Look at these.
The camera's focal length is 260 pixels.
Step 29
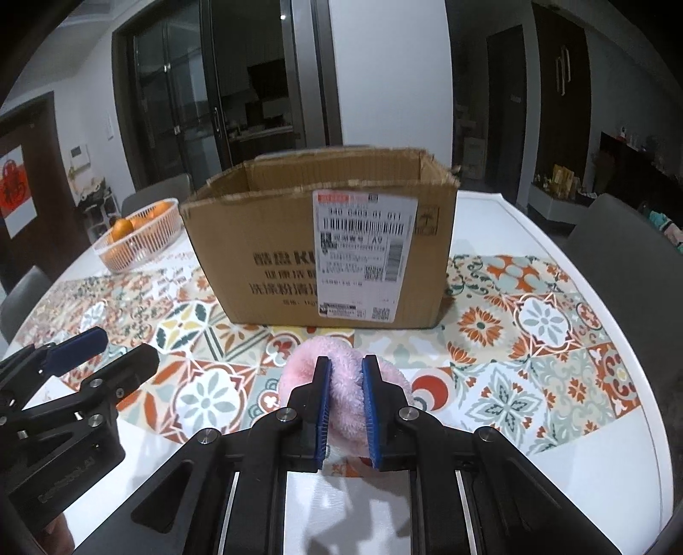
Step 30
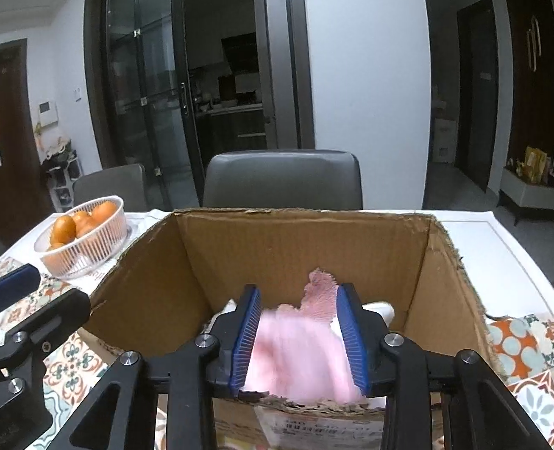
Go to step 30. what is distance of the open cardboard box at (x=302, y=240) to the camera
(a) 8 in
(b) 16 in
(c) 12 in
(a) 8 in
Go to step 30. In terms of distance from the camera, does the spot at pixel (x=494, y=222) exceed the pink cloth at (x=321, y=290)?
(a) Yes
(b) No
(a) Yes
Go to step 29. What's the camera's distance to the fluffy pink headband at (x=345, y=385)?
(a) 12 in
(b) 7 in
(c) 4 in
(c) 4 in
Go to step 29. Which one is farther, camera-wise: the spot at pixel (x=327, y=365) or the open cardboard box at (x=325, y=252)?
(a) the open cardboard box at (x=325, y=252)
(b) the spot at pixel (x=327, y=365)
(a) the open cardboard box at (x=325, y=252)
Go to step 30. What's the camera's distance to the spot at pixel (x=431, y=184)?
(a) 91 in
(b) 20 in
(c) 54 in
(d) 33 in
(a) 91 in
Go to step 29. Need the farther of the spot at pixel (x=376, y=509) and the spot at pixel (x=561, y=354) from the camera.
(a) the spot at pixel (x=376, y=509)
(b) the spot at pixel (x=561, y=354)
(b) the spot at pixel (x=561, y=354)
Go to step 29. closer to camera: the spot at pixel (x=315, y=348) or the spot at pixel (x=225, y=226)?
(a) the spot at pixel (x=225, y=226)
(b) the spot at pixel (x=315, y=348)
(b) the spot at pixel (x=315, y=348)
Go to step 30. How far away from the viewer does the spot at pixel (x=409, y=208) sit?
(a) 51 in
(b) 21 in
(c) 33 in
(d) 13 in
(a) 51 in
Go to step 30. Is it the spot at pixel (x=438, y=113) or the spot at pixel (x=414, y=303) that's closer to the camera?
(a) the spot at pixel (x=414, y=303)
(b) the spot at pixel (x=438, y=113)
(a) the spot at pixel (x=414, y=303)
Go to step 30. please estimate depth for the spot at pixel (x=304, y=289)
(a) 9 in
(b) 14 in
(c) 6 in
(a) 9 in
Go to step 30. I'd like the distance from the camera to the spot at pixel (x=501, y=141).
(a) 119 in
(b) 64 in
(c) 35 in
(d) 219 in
(b) 64 in
